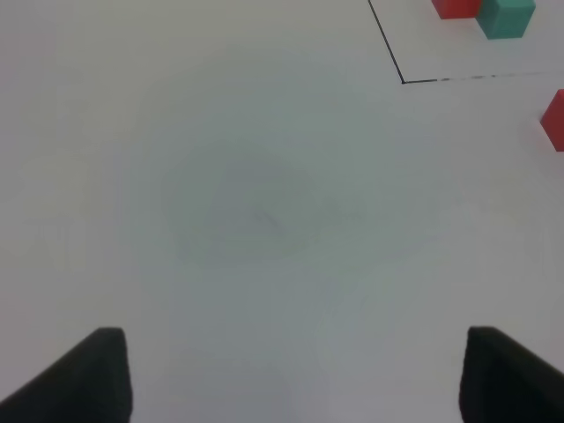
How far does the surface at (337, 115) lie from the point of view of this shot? 492 millimeters.
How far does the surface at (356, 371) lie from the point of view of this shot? 345 millimeters.
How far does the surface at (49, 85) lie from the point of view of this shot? 502 millimeters.
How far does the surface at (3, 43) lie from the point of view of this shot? 537 millimeters.
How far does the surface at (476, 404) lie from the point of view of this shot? 116 millimeters.
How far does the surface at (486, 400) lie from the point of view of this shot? 111 millimeters.
